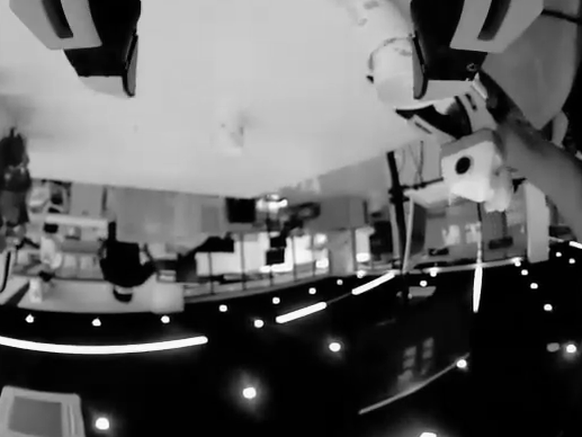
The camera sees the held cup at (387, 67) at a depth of 0.17 m.
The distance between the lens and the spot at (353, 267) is 5.84 m.
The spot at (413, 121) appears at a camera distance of 0.24 m.
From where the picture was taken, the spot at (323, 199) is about 5.74 m away.
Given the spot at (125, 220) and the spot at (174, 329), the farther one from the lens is the spot at (174, 329).
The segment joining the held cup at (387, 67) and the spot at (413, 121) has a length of 0.10 m.
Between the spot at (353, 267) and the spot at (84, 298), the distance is 6.22 m.
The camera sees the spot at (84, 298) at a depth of 3.23 m.
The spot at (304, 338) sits 3.84 m from the camera.
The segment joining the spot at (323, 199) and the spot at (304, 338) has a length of 3.23 m.
